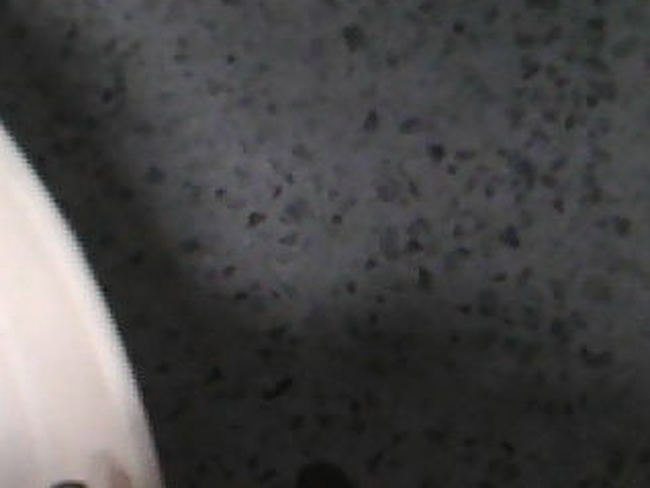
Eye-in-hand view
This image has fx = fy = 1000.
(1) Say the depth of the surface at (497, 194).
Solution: ~5.6 inches
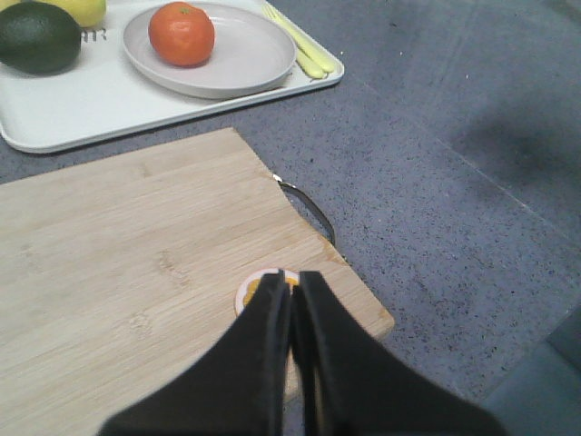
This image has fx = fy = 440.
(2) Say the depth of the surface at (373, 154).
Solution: ~18.4 inches
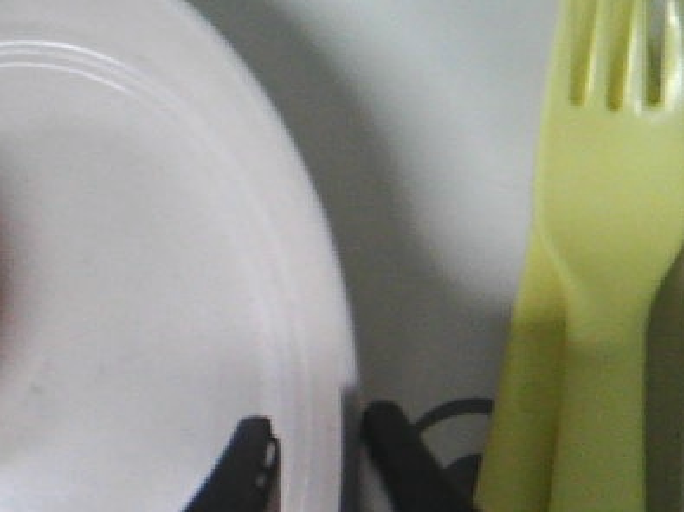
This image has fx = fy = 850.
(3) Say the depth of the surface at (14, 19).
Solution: ~7.1 inches
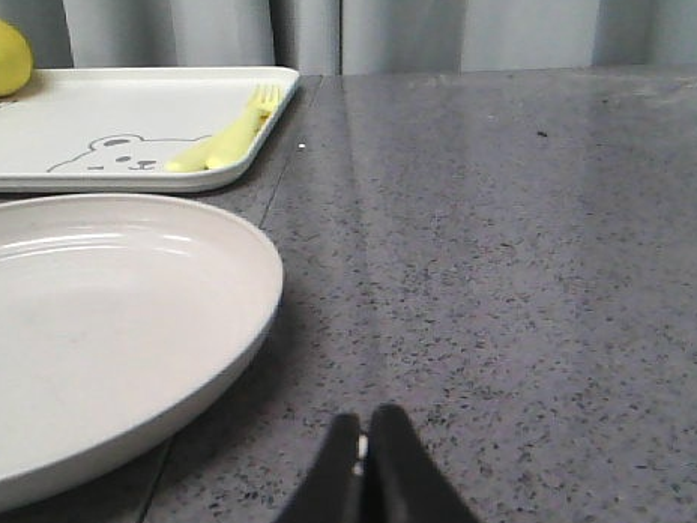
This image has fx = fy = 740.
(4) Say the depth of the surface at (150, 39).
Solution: ~28.8 inches
